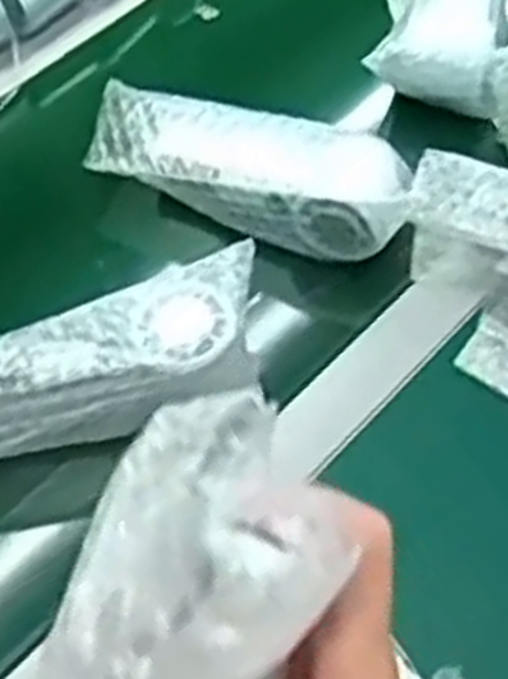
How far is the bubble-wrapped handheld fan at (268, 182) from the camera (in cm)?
71.5
